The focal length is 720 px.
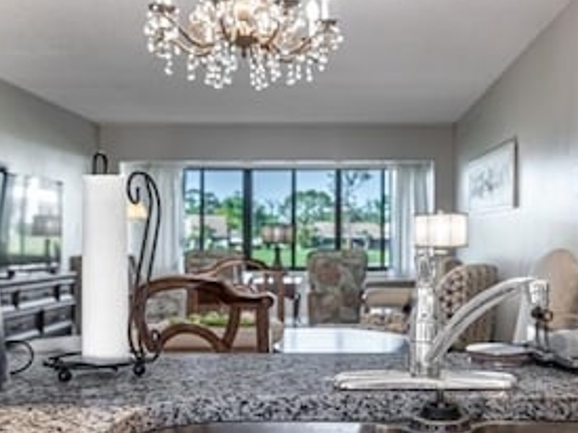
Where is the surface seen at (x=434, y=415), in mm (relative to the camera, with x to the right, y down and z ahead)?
(217, 295, 1052)

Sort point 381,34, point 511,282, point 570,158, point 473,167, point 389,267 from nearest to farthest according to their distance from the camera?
1. point 511,282
2. point 570,158
3. point 381,34
4. point 473,167
5. point 389,267

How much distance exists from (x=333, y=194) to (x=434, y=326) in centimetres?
740

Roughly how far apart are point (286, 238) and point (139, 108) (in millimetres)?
2603

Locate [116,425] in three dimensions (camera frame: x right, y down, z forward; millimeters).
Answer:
(-224, 276, 971)

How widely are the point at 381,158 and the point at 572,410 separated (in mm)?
6543

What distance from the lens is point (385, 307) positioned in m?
5.88

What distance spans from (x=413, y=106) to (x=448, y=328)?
5.52 metres

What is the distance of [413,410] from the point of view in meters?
1.08

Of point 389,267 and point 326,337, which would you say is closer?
point 326,337

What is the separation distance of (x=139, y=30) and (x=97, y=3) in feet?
1.56

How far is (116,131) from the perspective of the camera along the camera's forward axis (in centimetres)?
772

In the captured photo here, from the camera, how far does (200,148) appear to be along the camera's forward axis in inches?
300

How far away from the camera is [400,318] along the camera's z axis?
4.88 m

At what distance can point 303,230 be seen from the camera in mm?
8593

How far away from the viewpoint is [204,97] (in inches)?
243

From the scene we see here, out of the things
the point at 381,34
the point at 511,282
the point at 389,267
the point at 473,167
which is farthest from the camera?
the point at 389,267

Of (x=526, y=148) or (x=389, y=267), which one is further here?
(x=389, y=267)

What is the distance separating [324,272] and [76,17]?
380cm

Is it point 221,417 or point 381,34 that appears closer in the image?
point 221,417

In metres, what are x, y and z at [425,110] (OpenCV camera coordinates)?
(1.27, -0.98, 6.62)

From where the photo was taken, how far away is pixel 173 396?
111cm

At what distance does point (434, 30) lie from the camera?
410 cm
